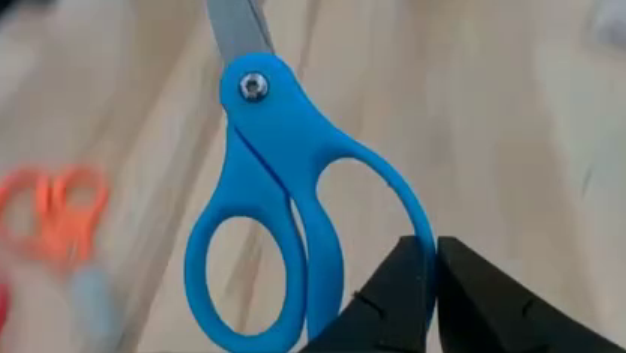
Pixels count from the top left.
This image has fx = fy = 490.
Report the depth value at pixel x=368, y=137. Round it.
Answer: 33 cm
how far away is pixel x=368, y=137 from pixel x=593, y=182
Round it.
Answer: 16 cm
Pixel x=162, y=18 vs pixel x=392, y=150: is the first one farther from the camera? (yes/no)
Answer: yes
